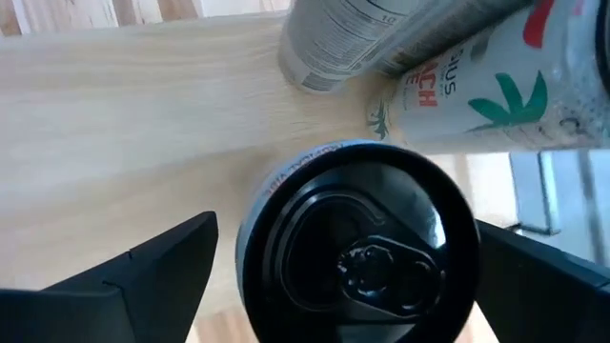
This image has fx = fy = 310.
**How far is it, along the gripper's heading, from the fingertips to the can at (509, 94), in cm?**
1.3 cm

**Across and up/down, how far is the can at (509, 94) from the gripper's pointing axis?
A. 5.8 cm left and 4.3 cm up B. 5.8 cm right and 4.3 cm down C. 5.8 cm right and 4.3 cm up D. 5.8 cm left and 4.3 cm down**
C. 5.8 cm right and 4.3 cm up

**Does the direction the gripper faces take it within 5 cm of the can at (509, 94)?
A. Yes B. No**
B. No

